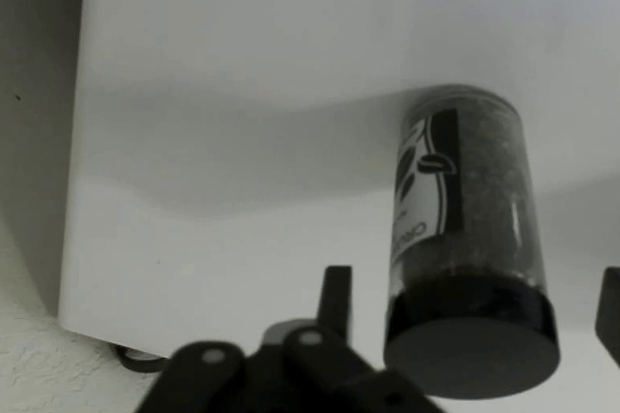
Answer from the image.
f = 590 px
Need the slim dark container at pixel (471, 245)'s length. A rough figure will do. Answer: 10 cm.
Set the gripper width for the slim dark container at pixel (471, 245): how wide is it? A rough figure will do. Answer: 4 cm.
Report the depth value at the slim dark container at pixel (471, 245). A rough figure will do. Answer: 15 cm.
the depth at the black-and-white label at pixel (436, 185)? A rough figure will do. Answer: 16 cm.
